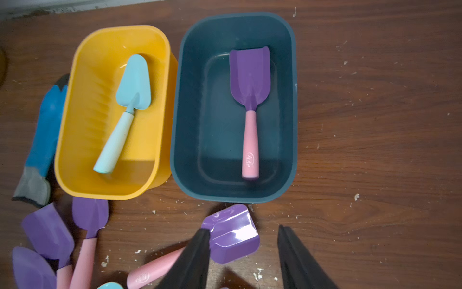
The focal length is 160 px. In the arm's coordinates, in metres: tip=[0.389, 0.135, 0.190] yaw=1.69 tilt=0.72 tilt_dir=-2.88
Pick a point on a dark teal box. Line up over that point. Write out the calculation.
Dark teal box: pixel (190, 129)
Spot straight below the gripper: (249, 206)
Offset right in the picture ≈ -0.095 m
Offset up in the picture ≈ 0.112 m
Picture right, in the arm's axes = (cos(yaw), sin(yaw)) = (cos(1.69), sin(1.69)) = (-0.119, 0.993)
Picture up, in the arm's axes = (-sin(yaw), cos(yaw)) = (-0.993, -0.119)
Move = offset right × picture right + offset up × picture up = -0.095 × (-0.119, 0.993) + 0.112 × (-0.993, -0.119) = (-0.100, -0.108) m
Goal = tip + move = (0.389, 0.135) + (-0.100, -0.108) = (0.289, 0.027) m
Length of the move = √((-0.100)² + (-0.108)²) = 0.147 m
Lined up before the move (within 0.02 m)? 0.147 ≥ 0.02, so no
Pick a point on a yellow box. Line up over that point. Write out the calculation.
Yellow box: pixel (80, 140)
Spot straight below the gripper: (249, 206)
Offset right in the picture ≈ -0.271 m
Offset up in the picture ≈ 0.093 m
Picture right, in the arm's axes = (cos(yaw), sin(yaw)) = (cos(1.69), sin(1.69)) = (-0.119, 0.993)
Picture up, in the arm's axes = (-sin(yaw), cos(yaw)) = (-0.993, -0.119)
Move = offset right × picture right + offset up × picture up = -0.271 × (-0.119, 0.993) + 0.093 × (-0.993, -0.119) = (-0.060, -0.280) m
Goal = tip + move = (0.389, 0.135) + (-0.060, -0.280) = (0.329, -0.145) m
Length of the move = √((-0.060)² + (-0.280)²) = 0.286 m
Lined up before the move (within 0.02 m)? 0.286 ≥ 0.02, so no
